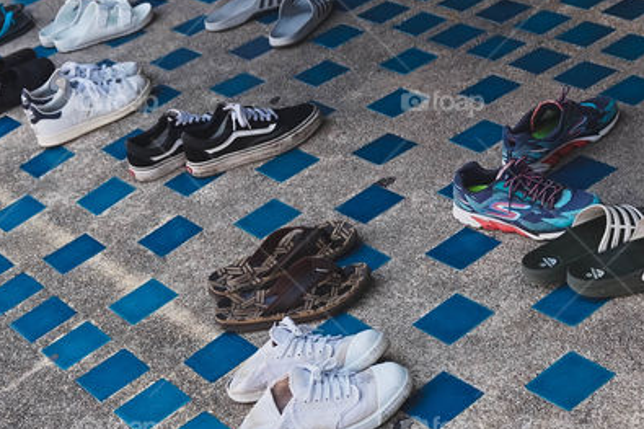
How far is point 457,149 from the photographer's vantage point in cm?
349

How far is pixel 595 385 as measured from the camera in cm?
256

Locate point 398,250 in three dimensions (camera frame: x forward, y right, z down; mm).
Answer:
(3154, 194, 90)

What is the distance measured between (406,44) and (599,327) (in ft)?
5.43

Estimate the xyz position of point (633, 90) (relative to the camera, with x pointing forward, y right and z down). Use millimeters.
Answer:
(3529, 896, -355)

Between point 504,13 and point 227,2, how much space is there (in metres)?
1.09

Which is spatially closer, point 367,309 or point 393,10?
point 367,309

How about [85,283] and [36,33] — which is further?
[36,33]

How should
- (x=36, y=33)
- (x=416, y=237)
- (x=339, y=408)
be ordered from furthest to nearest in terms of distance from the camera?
(x=36, y=33) → (x=416, y=237) → (x=339, y=408)

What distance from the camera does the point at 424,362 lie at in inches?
109

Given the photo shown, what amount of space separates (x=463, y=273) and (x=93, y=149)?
1529 millimetres

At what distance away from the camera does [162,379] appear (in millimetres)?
2964

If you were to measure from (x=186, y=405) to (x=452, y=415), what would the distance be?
2.05 ft

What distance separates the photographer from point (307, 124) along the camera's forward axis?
3.72m

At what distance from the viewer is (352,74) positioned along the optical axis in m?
4.05

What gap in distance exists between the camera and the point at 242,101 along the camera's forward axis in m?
4.08

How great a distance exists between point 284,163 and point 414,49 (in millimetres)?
702

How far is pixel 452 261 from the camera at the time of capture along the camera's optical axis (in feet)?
10.0

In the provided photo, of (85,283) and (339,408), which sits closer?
(339,408)

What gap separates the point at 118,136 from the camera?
13.4 feet

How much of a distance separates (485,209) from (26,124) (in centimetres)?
188

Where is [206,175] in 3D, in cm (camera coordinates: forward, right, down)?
(370, -34, -12)

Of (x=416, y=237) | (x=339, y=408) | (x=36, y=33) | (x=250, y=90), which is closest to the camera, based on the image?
(x=339, y=408)
